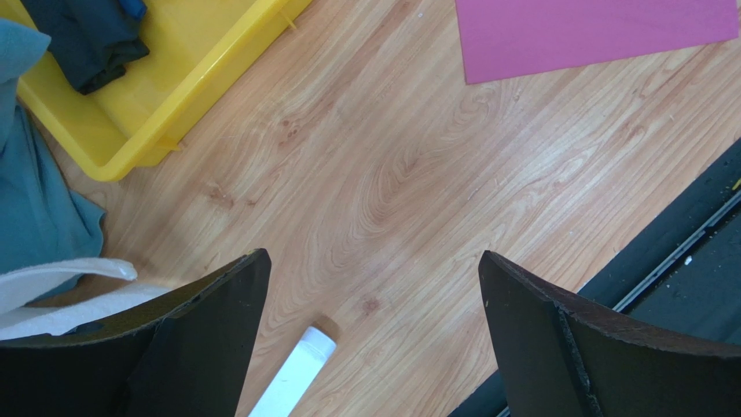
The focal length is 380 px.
Relative to the TCP, is the yellow bin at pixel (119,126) off to the right?
Answer:
nope
how far away is the yellow bin from the camera in this shot
Roughly is fine.
Answer:
about 0.35 metres
